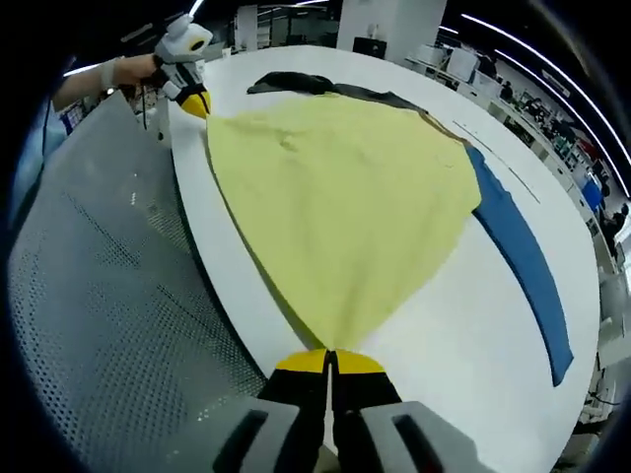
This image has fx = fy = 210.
What is the direct line distance between point (413, 327) and point (443, 403), in m? Number only.
Answer:
0.073
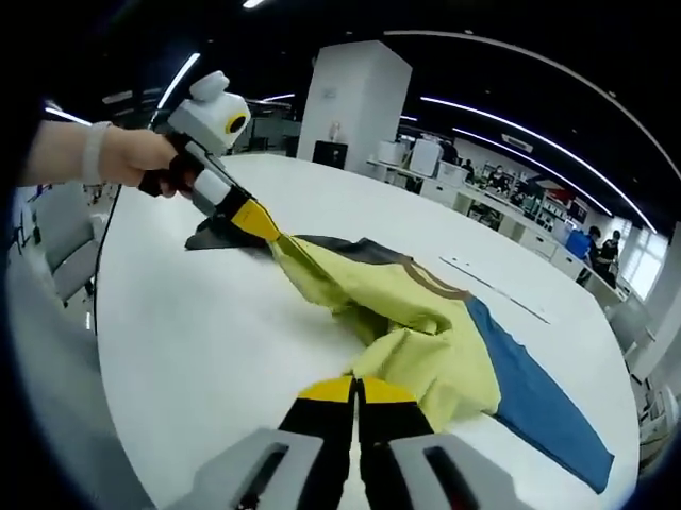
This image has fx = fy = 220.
What is the direct line distance between point (444, 393) and point (359, 169), in m? Number only.
Answer:
2.895
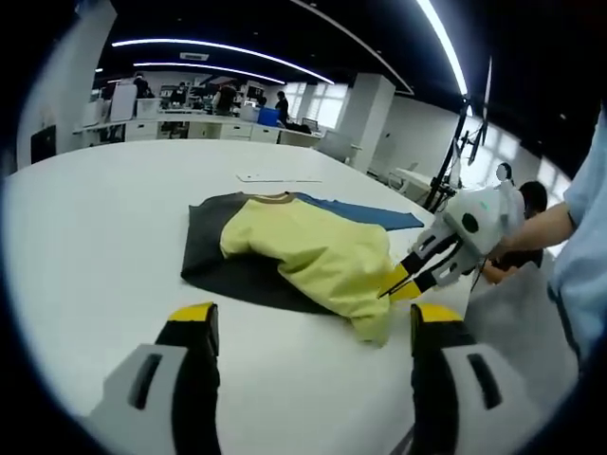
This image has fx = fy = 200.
What is the direct line distance between point (387, 76) and point (441, 140), in m? Number only.
Answer:
1.951
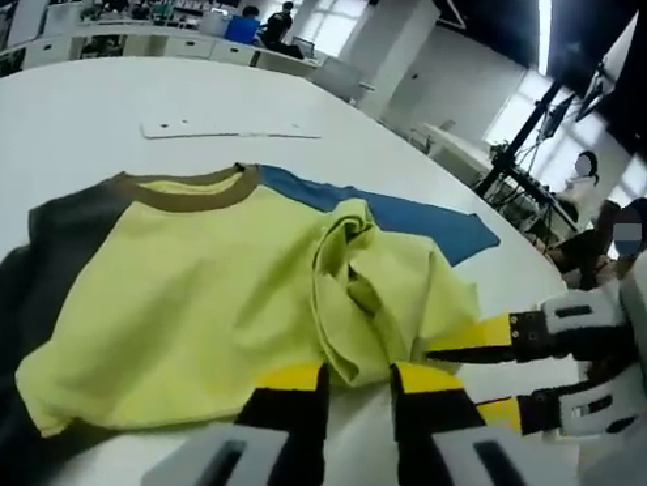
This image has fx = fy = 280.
What is the direct line distance between point (454, 301) and point (310, 79), in m? Number only.
Answer:
2.956
